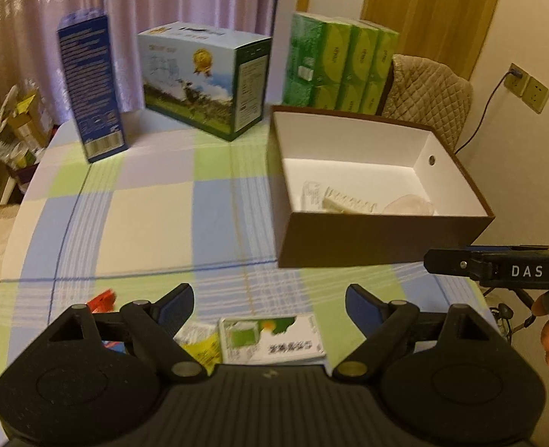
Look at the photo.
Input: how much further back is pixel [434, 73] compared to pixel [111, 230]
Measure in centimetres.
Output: 27.1 centimeters
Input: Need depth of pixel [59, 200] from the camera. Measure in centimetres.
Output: 40.7 centimeters
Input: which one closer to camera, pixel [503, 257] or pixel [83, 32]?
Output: pixel [503, 257]
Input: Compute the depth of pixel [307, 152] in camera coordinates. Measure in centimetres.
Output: 54.1 centimeters
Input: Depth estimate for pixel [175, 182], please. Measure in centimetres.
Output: 47.2 centimeters
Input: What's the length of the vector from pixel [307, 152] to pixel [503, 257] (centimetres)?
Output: 44.6 centimeters
